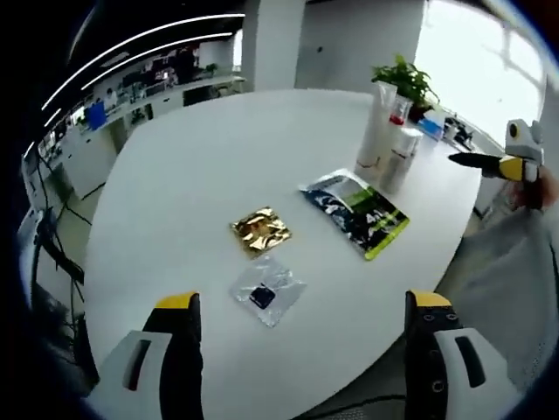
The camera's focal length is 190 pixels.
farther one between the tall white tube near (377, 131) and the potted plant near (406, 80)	potted plant
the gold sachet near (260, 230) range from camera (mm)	238
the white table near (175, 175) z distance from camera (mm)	310
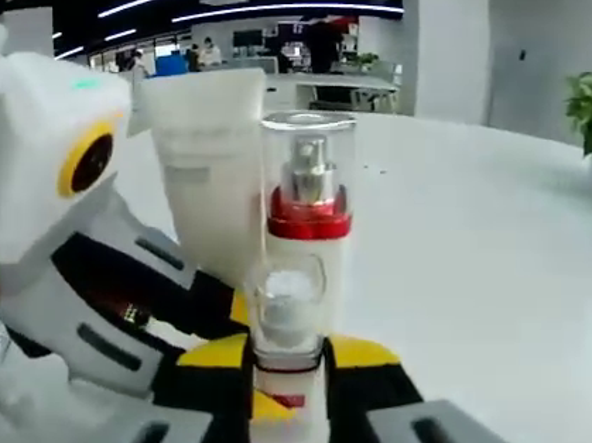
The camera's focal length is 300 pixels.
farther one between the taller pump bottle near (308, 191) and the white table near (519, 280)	white table
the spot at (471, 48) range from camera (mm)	1937
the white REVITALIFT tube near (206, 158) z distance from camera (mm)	125
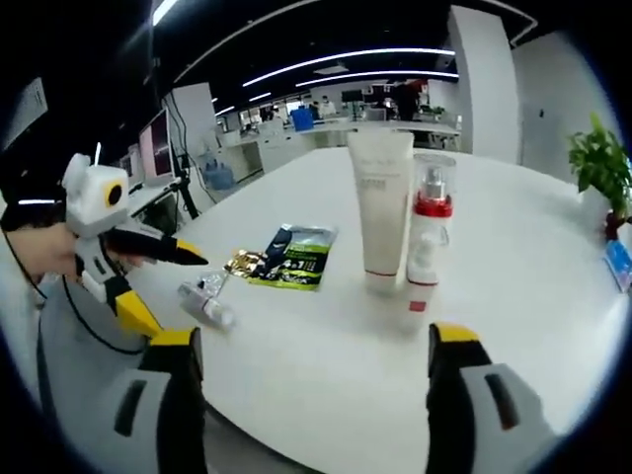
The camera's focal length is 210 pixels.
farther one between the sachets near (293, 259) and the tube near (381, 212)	sachets
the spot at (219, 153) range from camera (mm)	3276
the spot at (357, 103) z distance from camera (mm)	4162
